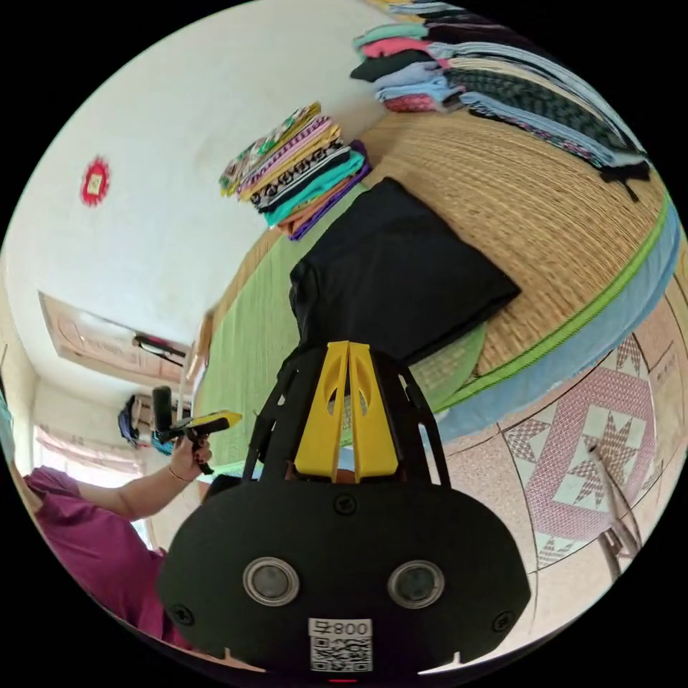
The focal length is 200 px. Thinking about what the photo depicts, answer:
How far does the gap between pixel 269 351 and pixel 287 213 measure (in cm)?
42.1

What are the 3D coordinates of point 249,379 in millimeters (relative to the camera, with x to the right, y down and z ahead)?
(-293, 90, 554)

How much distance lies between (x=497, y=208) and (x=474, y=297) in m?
0.173

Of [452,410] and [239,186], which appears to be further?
[239,186]

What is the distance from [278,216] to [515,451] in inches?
45.11

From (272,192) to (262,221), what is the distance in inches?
22.66

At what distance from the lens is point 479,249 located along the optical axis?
0.219 meters

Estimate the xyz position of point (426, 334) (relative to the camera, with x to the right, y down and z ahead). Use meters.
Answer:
(0.092, -0.017, 0.223)

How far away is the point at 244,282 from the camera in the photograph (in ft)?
3.019

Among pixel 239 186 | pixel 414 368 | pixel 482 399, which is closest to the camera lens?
pixel 482 399

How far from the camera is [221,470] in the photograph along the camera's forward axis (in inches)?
22.37

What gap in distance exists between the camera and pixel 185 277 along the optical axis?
1.005m

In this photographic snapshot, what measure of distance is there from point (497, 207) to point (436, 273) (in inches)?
6.51

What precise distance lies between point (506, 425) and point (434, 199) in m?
0.760

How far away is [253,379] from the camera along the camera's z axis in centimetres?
53.5

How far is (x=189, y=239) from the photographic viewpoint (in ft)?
2.746

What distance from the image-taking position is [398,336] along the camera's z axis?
0.248 meters

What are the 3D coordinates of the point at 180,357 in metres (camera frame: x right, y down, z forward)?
(-1.552, 0.075, 1.477)

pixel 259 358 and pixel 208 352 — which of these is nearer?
pixel 259 358

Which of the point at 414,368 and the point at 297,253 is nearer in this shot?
the point at 414,368

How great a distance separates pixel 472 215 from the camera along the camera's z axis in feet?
0.767

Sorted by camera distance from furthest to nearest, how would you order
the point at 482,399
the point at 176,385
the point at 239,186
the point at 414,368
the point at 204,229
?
1. the point at 176,385
2. the point at 204,229
3. the point at 239,186
4. the point at 414,368
5. the point at 482,399

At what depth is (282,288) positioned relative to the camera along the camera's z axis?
57.4 cm
